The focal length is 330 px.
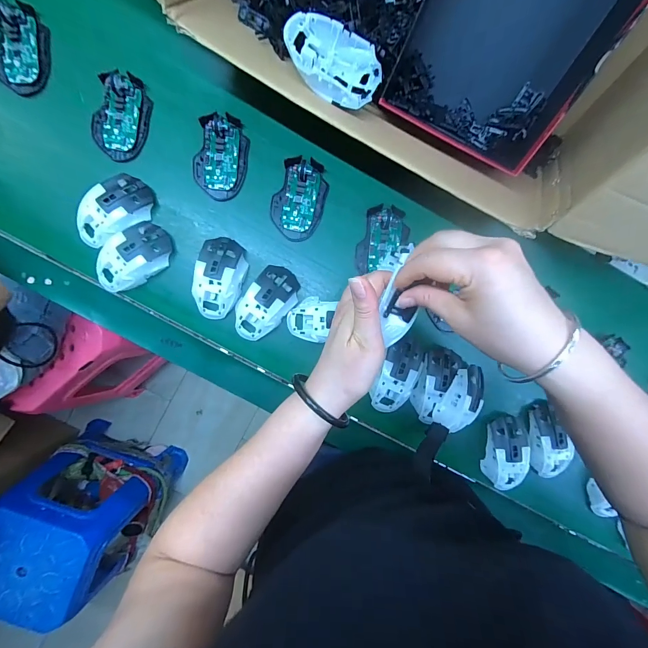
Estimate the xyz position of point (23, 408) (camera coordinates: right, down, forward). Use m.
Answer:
(-0.696, 0.196, 0.787)

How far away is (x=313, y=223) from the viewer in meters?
0.499

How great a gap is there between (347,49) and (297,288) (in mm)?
294

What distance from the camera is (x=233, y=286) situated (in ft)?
1.569

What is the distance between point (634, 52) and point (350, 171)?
36.8 centimetres

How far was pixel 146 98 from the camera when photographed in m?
0.488

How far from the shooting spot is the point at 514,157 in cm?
42.9

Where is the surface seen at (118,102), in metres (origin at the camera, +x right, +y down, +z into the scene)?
(-0.286, -0.309, 0.476)

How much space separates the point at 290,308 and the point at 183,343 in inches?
6.66

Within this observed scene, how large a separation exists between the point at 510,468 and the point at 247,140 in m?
0.619

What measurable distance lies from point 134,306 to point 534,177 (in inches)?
23.72

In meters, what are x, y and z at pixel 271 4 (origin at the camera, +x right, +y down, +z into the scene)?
(-0.064, -0.388, 0.413)

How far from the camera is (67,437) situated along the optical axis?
3.974 feet

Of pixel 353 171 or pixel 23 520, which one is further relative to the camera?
pixel 23 520

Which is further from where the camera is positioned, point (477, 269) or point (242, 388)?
point (242, 388)

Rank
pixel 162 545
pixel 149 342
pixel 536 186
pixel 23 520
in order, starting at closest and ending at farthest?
1. pixel 162 545
2. pixel 536 186
3. pixel 149 342
4. pixel 23 520

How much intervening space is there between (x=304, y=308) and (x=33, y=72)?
1.639ft

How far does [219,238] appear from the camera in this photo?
48.7 cm

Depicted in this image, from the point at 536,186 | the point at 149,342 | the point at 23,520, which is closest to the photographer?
the point at 536,186

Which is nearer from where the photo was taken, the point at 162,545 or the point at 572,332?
the point at 572,332

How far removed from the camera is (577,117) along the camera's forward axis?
0.469 m

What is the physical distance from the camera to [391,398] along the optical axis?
491 millimetres

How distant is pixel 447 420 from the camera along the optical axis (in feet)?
1.540
